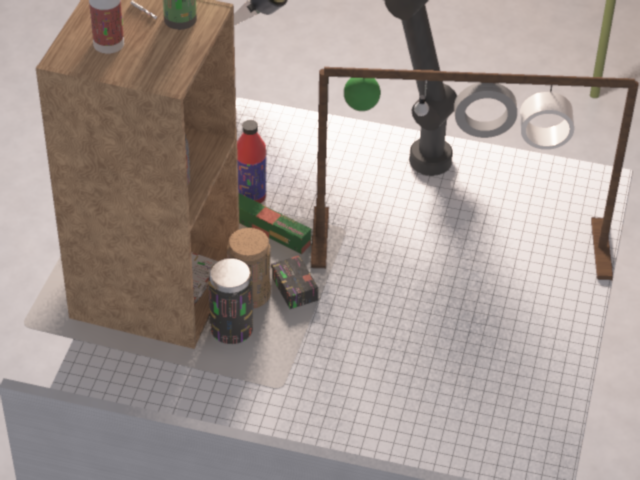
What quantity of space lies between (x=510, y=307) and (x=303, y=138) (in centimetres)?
60.3

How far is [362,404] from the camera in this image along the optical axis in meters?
2.984

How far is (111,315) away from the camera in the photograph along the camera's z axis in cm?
306.9

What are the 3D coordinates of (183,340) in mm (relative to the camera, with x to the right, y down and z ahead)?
(-247, 182, 3057)

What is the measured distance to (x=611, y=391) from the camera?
4.134 metres

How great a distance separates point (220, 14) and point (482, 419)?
83.9 cm

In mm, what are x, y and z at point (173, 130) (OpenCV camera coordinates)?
(-233, -174, 2690)

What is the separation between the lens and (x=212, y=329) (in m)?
3.069

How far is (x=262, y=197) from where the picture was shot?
3326 millimetres

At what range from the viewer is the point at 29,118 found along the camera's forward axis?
15.732 feet

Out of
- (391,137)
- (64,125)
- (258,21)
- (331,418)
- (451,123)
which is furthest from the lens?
(258,21)

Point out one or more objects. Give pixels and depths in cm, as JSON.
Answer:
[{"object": "ball", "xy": [362, 93], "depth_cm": 296.4}]

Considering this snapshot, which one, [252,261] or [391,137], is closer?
[252,261]

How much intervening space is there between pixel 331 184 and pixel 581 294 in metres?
0.551

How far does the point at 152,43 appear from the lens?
8.967 feet

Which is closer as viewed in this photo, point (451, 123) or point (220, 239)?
point (220, 239)

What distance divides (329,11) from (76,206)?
7.878 feet

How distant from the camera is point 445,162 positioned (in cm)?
337.8
